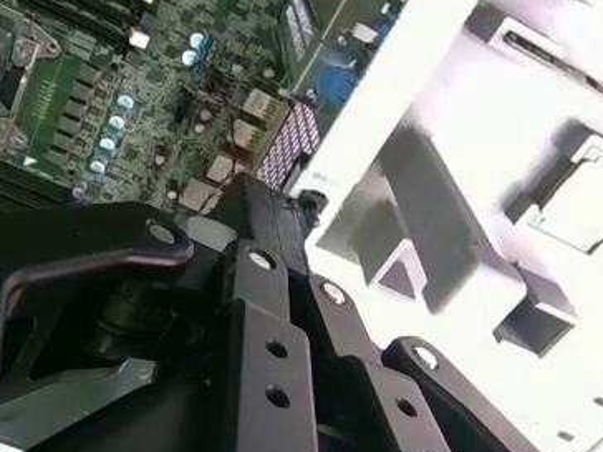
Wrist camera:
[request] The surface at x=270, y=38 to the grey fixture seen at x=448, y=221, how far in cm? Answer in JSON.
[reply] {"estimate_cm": 12.6}
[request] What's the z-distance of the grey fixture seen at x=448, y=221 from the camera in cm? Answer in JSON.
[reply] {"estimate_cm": 29.7}
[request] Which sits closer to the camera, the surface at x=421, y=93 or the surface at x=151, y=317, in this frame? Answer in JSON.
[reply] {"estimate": "surface at x=151, y=317"}
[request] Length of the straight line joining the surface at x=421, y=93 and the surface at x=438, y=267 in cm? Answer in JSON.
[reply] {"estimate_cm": 12.4}
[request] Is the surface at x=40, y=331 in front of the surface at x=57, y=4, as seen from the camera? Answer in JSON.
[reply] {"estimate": true}
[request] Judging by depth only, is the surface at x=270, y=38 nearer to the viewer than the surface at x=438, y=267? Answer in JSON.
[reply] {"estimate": false}
